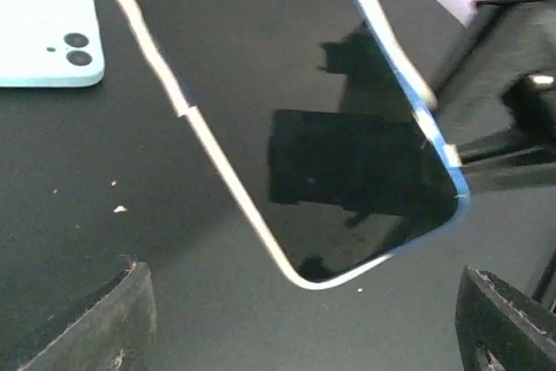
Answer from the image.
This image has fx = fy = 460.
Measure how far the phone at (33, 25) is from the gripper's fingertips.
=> 29.6 cm.
